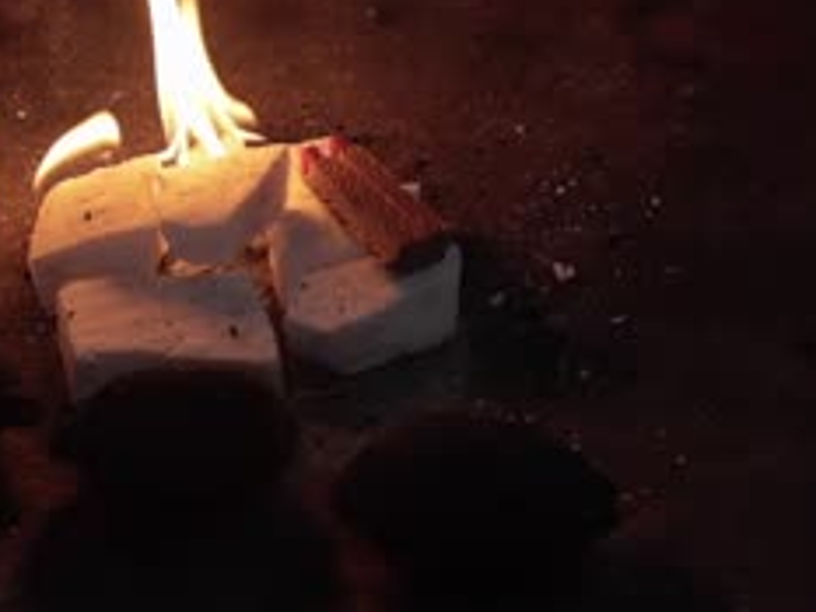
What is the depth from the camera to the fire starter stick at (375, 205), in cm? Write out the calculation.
Opposite edges: (305, 141), (434, 262)
Actual size across the line of sight ≈ 3.3 cm
Apparent size = √((434 − 305)² + (262 − 141)²) = 177 px
Focal length ≈ 2500 px
Depth = focal length × actual size ÷ apparent size = 2500 × 3.3 ÷ 177 = 46.6 cm
